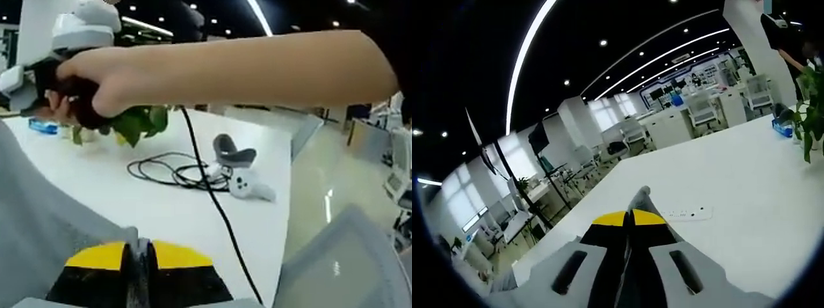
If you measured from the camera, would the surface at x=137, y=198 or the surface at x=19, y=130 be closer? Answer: The surface at x=137, y=198.
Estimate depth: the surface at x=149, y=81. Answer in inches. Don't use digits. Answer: Seven inches.
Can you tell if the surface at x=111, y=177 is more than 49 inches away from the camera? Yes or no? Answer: No.
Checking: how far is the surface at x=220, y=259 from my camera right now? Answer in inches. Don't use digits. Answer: Seventeen inches.
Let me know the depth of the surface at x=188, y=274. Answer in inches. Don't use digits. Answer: Three inches.
